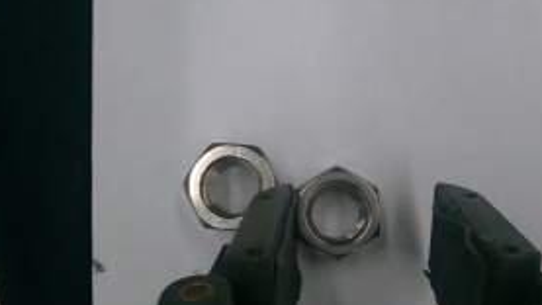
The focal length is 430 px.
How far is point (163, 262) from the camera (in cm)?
11.1
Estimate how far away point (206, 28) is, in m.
0.114
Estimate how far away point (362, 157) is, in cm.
11.5
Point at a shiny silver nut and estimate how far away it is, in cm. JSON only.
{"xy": [339, 180], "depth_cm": 11.0}
